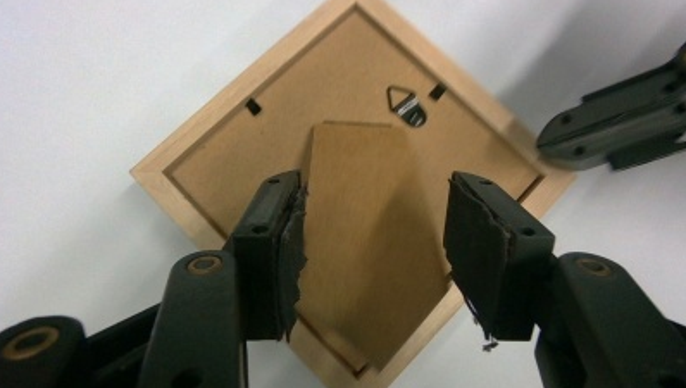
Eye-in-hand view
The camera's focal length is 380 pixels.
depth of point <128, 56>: 17.9 centimetres
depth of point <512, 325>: 7.1 centimetres
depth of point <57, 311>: 16.0 centimetres
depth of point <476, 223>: 7.9 centimetres
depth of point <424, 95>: 14.9 centimetres
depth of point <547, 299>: 6.7 centimetres
